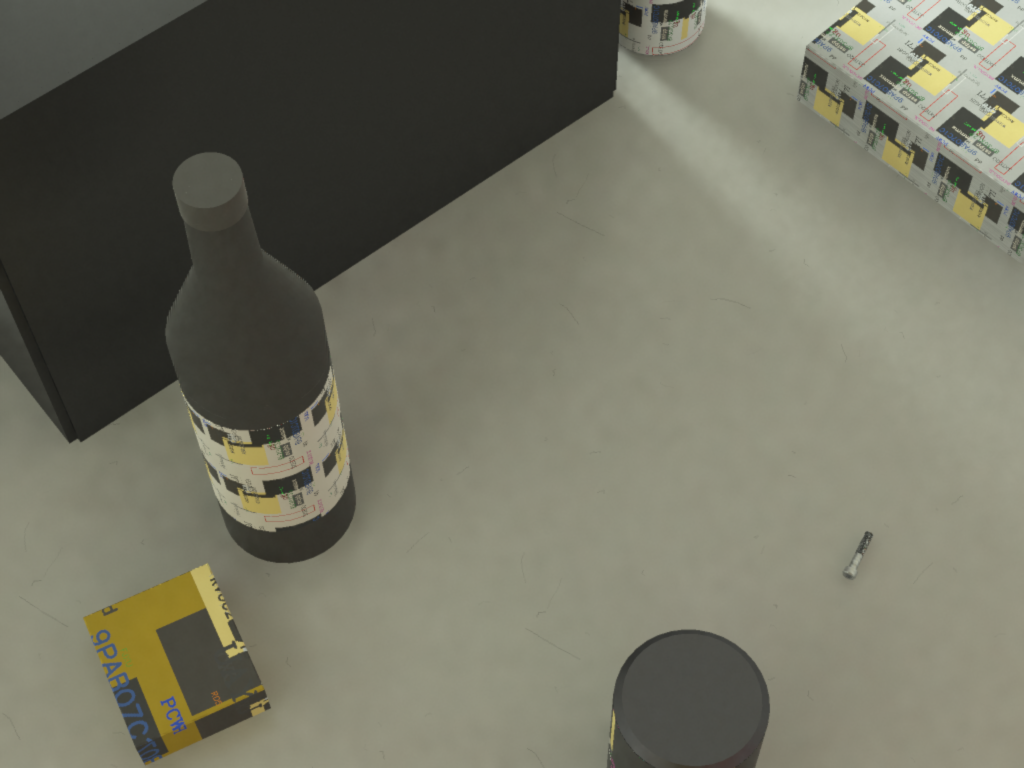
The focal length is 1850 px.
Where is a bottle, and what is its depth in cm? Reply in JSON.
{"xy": [257, 376], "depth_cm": 86.8}
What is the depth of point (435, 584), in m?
1.02
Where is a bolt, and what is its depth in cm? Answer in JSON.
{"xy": [857, 557], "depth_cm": 102.2}
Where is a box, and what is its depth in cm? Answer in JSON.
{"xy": [176, 664], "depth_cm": 97.1}
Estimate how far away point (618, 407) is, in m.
1.08
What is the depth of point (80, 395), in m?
1.04
